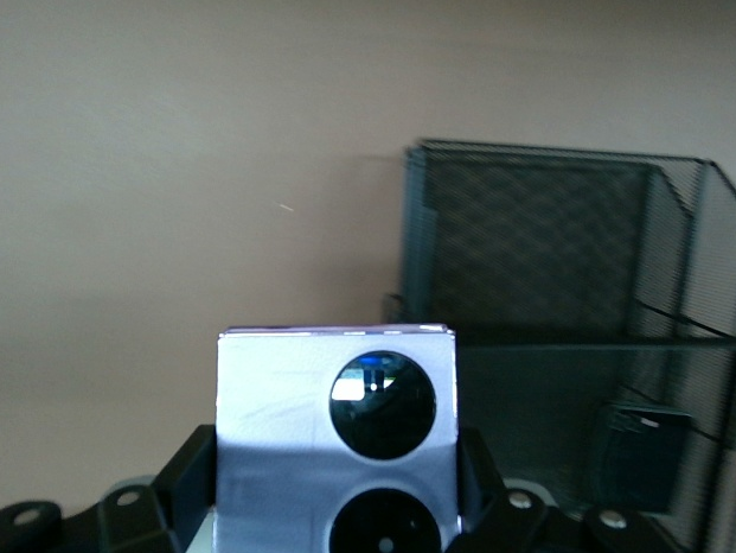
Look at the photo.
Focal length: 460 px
lens-to-lilac phone @ (333, 466) distance (meters)	0.139
the surface at (56, 497) observed depth (meters)	0.443
more distant of the surface at (84, 522) / the surface at (32, 387)	surface at (32, 387)
d(the surface at (32, 387), the surface at (8, 105)) (meters)	0.248
the surface at (219, 539) distance from viewpoint (meters)	0.136
camera depth of the surface at (145, 484) (meters)	0.117
measured depth of the surface at (8, 105) (meters)	0.381
the surface at (525, 239) depth from viewpoint (meters)	0.438
